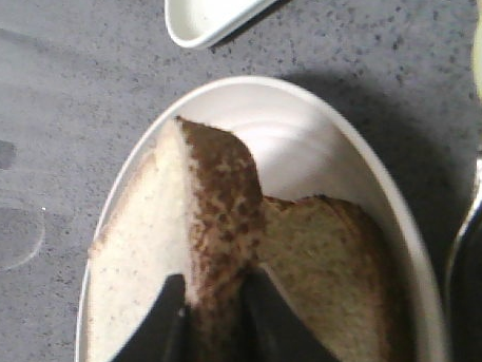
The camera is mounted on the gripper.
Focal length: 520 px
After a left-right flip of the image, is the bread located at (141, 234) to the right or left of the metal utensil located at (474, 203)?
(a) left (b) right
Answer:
b
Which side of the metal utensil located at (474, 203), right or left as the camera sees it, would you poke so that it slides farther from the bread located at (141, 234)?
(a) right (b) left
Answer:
b
